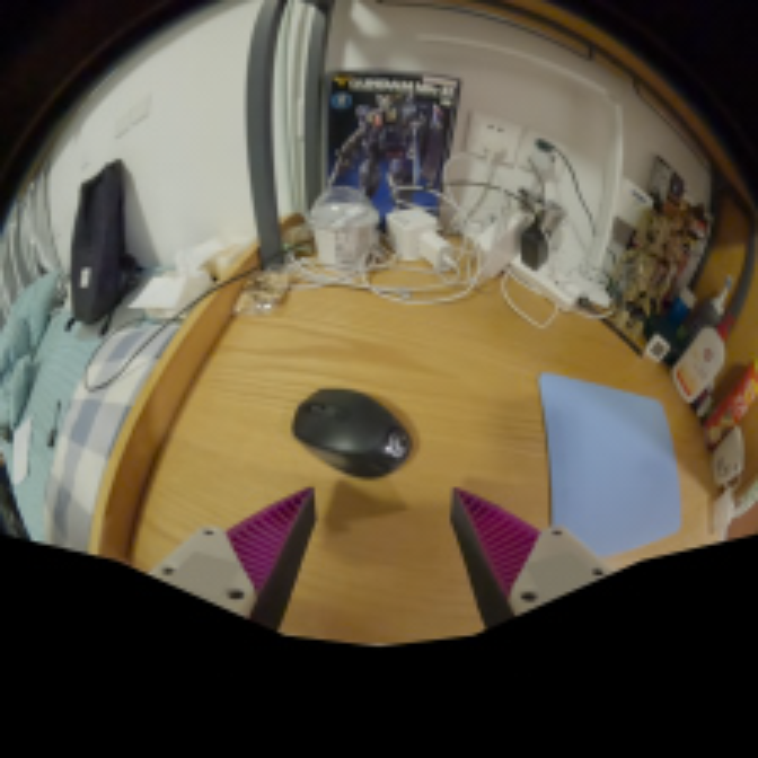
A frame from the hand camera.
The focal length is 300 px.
the dark mouse seen at (350, 431) breadth: 5.8 cm.
the dark mouse seen at (350, 431) maximum length: 8.8 cm.
